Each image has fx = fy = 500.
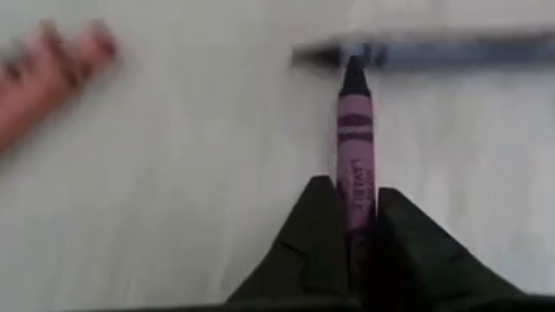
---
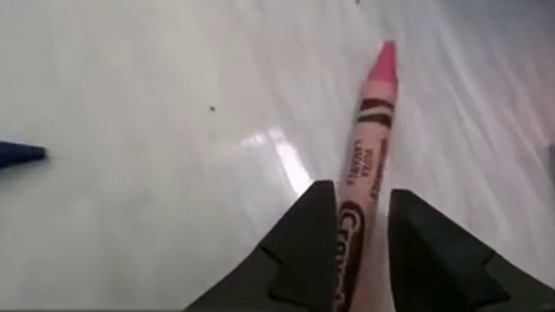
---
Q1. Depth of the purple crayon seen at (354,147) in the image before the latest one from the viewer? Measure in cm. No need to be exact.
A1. approximately 11 cm

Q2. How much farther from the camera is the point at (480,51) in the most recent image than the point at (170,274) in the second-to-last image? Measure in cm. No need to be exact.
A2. 2 cm

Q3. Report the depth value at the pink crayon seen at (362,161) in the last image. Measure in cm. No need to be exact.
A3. approximately 12 cm

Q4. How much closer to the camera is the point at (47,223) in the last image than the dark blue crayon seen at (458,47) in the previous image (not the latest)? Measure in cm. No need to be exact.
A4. 2 cm

